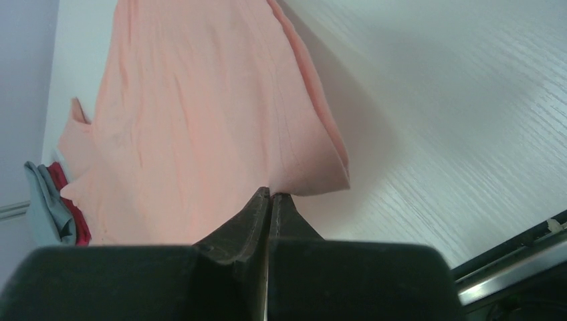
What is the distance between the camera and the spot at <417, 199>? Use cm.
21.6
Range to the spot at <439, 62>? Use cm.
19.1
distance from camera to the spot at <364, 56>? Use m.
0.219
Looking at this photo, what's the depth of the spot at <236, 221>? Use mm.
96
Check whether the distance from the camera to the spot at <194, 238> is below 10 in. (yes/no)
no
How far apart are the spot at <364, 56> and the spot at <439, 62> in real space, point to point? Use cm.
5.3
